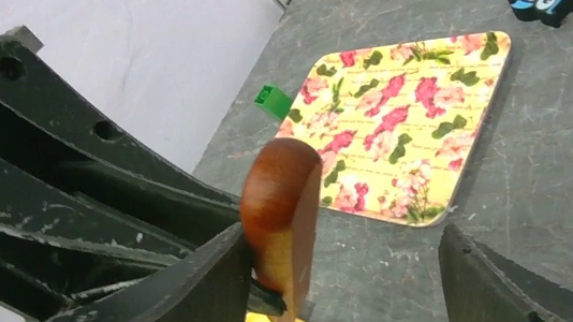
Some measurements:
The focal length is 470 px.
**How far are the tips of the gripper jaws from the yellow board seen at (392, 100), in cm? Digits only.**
38.7

